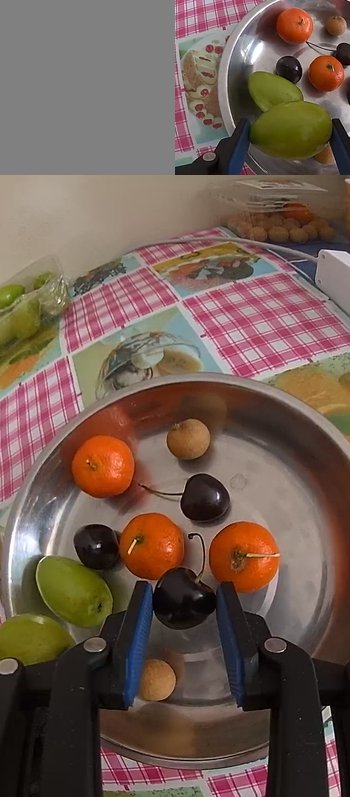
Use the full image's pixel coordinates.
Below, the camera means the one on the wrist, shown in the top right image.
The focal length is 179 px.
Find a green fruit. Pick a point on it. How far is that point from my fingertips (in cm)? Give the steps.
Where the fingertips would meet: at (288, 123), depth ≈ 13.1 cm
Green fruit: at (273, 91), depth ≈ 15.1 cm
Forward = object depth − fingertip depth = 15.1 − 13.1 = 2.0 cm
Right of the fingertips ≈ -1.2 cm
Down from the fingertips ≈ -2.3 cm
Distance = √(forward² + right² + down²) = √(2.0² + (-1.2)² + (-2.3)²) = 3.3 cm
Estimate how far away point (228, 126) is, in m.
0.133
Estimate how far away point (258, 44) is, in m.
0.188
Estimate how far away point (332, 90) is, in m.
0.180
